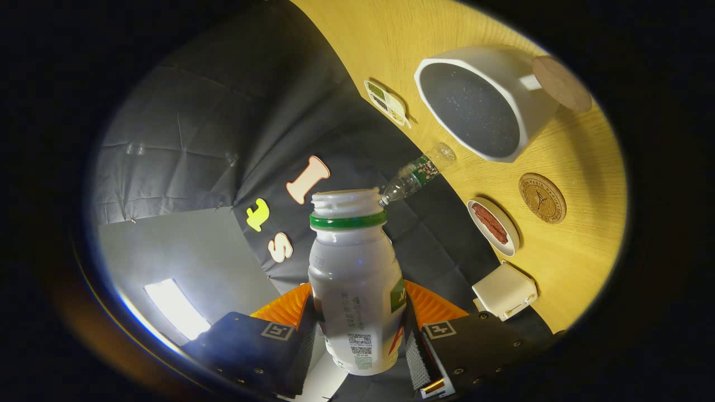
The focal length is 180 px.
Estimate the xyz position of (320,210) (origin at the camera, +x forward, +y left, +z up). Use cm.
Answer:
(8.9, 2.1, -0.2)

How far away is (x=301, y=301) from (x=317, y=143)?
38.44 inches

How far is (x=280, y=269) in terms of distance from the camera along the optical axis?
1.081m

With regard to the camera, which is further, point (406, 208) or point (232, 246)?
point (232, 246)

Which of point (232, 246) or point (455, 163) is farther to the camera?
point (232, 246)

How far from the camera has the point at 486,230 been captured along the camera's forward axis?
0.386m

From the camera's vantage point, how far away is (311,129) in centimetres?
88.8

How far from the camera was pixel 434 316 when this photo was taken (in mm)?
78

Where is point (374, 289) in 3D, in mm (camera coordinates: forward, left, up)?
(84, -6, -47)

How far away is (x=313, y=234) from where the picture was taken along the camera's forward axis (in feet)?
3.155

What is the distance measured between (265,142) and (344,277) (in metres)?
1.108

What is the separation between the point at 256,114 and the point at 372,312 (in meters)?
1.026

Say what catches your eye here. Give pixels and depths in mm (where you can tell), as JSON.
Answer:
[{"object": "bench", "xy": [581, 251]}, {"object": "round cork coaster", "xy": [542, 197]}, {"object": "flat card", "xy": [386, 103], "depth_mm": 386}, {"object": "plain cork disc", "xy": [561, 84]}, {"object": "cream box", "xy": [505, 290], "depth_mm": 309}, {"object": "cup", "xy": [491, 100]}]

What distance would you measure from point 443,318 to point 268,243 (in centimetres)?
125.1

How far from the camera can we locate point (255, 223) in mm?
1122

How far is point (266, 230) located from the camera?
1.106 meters

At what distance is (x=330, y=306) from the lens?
0.087 meters

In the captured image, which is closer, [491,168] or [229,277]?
[491,168]
